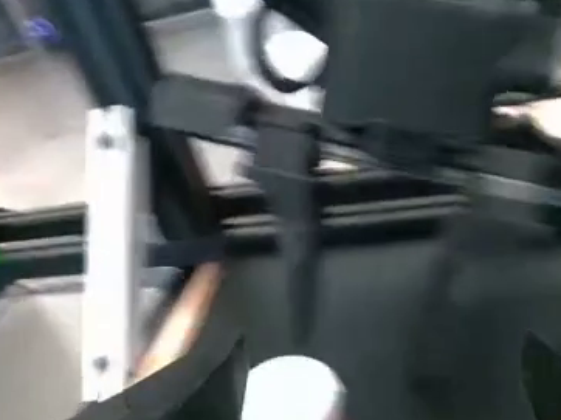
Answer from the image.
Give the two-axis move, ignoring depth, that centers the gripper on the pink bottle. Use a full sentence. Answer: Centering the claw on the pink bottle means moving it 0.022 meters left and 0.029 meters down.
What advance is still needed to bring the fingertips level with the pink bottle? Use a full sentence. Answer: The approach-axis offset between the TCP and the pink bottle is 0.023 meters.
